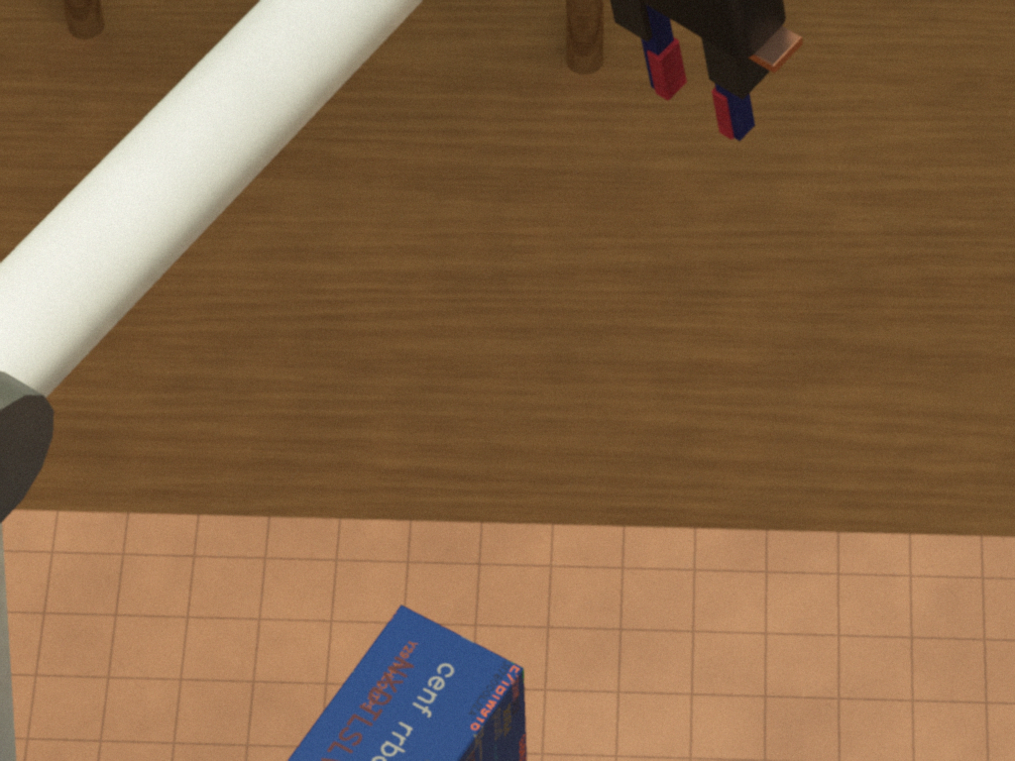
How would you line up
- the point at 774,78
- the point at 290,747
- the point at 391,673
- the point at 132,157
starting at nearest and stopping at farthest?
the point at 132,157, the point at 391,673, the point at 290,747, the point at 774,78

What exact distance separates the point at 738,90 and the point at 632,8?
61 millimetres

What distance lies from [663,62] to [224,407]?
1038 mm

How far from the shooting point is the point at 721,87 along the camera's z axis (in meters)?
1.733

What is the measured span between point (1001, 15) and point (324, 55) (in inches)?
63.22

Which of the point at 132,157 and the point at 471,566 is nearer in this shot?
the point at 132,157

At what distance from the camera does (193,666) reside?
1.706 m

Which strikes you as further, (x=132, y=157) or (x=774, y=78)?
(x=774, y=78)

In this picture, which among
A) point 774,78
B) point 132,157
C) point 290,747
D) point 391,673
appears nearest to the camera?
point 132,157

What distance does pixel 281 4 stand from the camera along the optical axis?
1.404 meters

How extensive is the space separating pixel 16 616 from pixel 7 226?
45.23 inches

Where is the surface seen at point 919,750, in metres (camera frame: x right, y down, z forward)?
(0.177, 0.159, 1.675)

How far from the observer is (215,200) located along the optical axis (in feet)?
4.479

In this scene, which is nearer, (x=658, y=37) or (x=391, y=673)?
(x=391, y=673)

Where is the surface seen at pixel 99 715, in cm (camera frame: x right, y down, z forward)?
(-17.8, 14.6, 169.3)

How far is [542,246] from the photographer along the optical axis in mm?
2821

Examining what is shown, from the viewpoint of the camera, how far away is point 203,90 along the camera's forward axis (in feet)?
4.509

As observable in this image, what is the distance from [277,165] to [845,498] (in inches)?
19.76

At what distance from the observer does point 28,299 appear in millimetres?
1308

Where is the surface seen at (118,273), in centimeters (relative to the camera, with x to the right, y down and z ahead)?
(-13.3, -3.6, 133.0)

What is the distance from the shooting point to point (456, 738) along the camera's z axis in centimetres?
144.4

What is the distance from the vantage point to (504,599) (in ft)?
5.652

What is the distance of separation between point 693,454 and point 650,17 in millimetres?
1009
